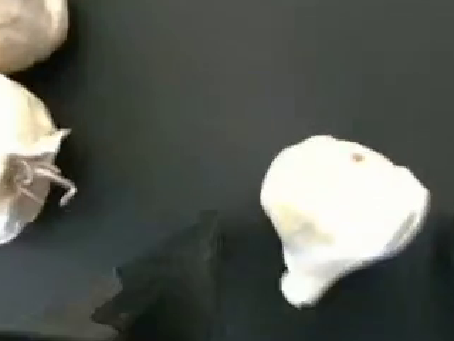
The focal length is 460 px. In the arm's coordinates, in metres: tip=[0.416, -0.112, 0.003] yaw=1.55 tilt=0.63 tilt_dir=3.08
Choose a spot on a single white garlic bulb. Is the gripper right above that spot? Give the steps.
Single white garlic bulb: at (339, 226)
Going straight down, the gripper lands at: (340, 233)
Offset right in the picture ≈ -0.002 m
Offset up in the picture ≈ -0.001 m
Picture right, in the arm's axes = (cos(yaw), sin(yaw)) = (cos(1.55), sin(1.55)) = (0.021, 1.000)
Picture up, in the arm's axes = (-sin(yaw), cos(yaw)) = (-1.000, 0.021)
Move = offset right · picture right + offset up · picture up = -0.002 · (0.021, 1.000) + (-0.001) · (-1.000, 0.021) = (0.001, -0.002) m
Goal = tip + move = (0.416, -0.112) + (0.001, -0.002) = (0.417, -0.114) m
Distance to move = √(0.001² + (-0.002)²) = 0.002 m
Lined up (within 0.02 m)? 0.002 < 0.02, so yes
